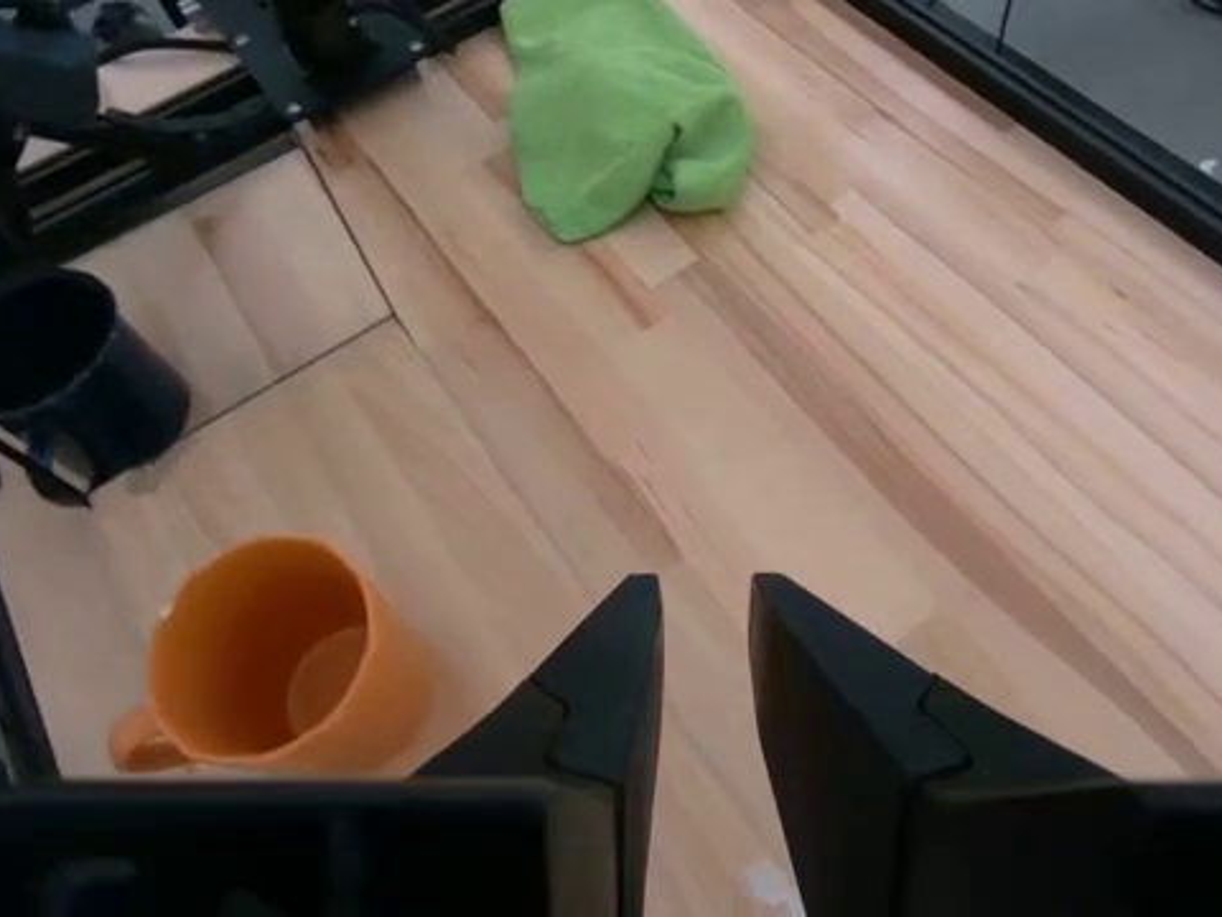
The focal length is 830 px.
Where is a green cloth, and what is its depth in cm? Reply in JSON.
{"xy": [630, 126], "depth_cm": 55.7}
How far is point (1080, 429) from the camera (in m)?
0.474
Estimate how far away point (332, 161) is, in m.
0.626
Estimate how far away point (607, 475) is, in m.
0.481
